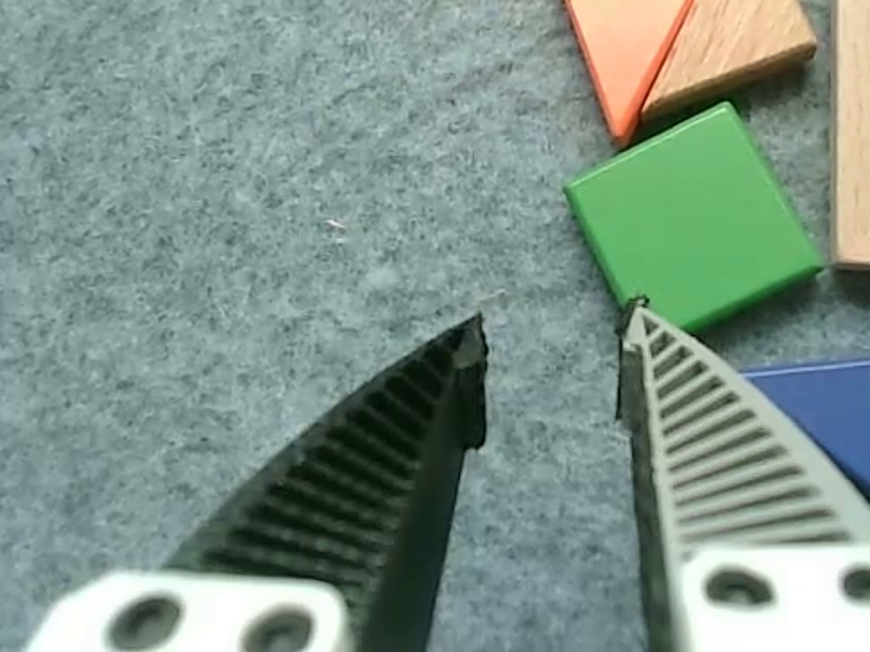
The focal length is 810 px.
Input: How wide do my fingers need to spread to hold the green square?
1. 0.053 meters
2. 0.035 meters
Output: 2
